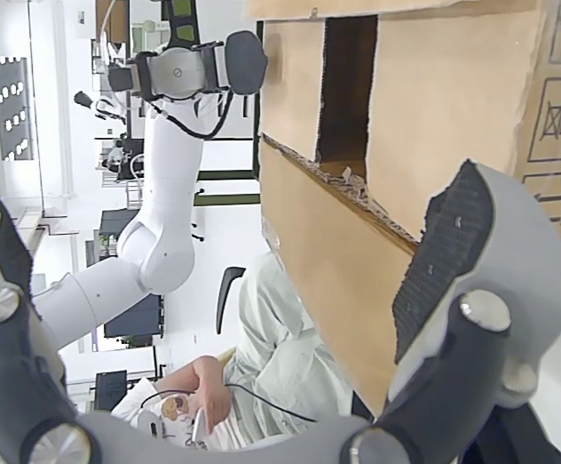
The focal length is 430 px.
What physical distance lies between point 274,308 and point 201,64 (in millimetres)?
628

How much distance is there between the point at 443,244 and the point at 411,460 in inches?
1.74

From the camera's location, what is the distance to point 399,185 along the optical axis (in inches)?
9.61

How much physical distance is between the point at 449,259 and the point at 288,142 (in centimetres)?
30.7

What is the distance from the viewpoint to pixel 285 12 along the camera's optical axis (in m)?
0.32

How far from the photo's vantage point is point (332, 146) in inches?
13.41

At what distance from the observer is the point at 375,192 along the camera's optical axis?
10.74 inches

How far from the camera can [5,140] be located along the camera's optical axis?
6.01m

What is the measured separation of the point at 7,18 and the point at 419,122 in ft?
24.27

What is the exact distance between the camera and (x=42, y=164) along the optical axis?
6114mm

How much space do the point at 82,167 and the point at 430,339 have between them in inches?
262.68

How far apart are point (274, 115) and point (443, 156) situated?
23.2 centimetres

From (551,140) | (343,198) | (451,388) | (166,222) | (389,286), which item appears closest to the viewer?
(451,388)

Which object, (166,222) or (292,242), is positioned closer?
(292,242)

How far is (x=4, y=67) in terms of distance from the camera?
5.66 m

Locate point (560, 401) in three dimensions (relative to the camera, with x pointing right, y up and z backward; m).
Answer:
(0.211, -0.127, -0.348)

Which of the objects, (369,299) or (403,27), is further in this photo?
(369,299)

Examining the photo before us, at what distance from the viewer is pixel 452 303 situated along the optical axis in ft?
0.26

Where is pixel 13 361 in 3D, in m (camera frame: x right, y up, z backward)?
(-0.044, -0.021, -0.068)

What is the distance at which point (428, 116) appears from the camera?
0.21 metres

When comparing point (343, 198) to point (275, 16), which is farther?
point (275, 16)

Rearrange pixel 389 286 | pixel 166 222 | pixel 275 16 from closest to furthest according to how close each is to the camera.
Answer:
pixel 389 286 → pixel 275 16 → pixel 166 222

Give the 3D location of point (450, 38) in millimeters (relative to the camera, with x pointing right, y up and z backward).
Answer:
(76, 86, -185)
